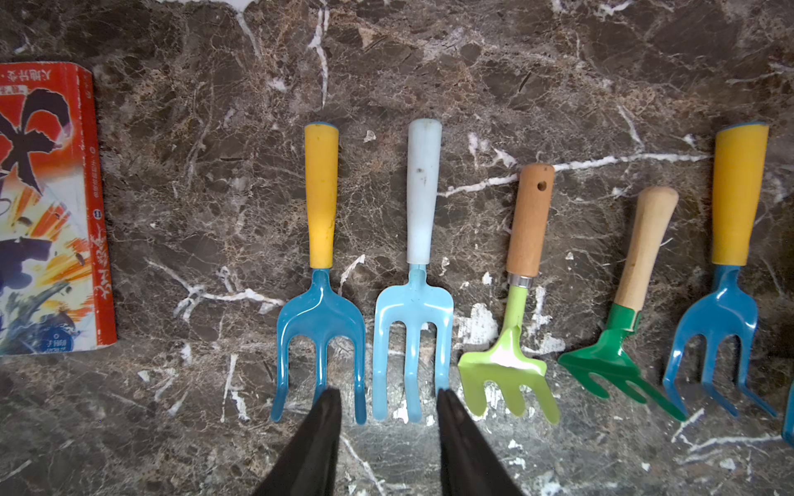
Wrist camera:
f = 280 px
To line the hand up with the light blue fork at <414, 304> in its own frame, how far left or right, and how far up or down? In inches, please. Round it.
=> right: 1in, down: 2in
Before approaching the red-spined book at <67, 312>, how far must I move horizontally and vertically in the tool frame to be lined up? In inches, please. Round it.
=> left: 10in, down: 2in
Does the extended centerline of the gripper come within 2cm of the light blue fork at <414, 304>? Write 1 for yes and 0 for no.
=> 0
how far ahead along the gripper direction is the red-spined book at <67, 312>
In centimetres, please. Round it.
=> 11cm
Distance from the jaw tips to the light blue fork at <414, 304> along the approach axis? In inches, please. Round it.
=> 5in
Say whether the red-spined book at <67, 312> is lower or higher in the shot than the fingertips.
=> higher
